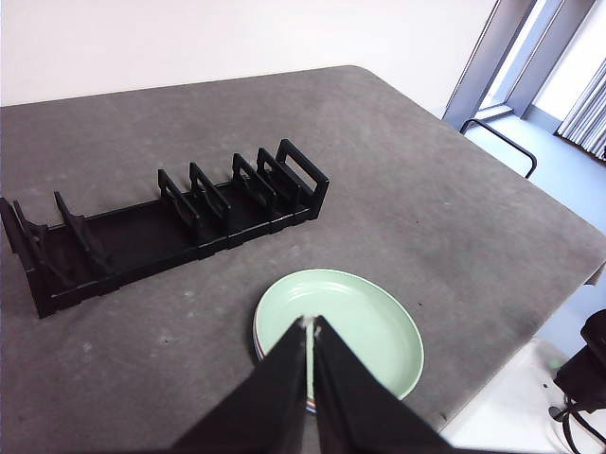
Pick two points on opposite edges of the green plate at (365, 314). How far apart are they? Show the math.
Actual size ≈ 20.7 cm
Edges: (260, 302), (422, 350)
Size in the image = √((422 − 260)² + (350 − 302)²) = 169 px
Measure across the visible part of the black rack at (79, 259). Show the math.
Actual size ≈ 39.8 cm
Edges: (20, 258), (304, 155)
Size in the image = √((304 − 20)² + (258 − 155)²) = 302 px
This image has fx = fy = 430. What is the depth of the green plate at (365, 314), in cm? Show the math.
Distance from the camera = focal length × actual size / size in the image = 430 × 20.7 / 169 = 52.7 cm
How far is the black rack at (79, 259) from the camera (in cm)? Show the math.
Distance from the camera = focal length × actual size / size in the image = 430 × 39.8 / 302 = 56.7 cm
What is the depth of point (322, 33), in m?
1.089
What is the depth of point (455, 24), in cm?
146.3
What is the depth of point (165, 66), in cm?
86.7
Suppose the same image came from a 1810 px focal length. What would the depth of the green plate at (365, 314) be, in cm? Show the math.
Distance from the camera = focal length × actual size / size in the image = 1810 × 20.7 / 169 = 221.7 cm
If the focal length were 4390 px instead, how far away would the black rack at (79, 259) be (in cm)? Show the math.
Distance from the camera = focal length × actual size / size in the image = 4390 × 39.8 / 302 = 578.5 cm
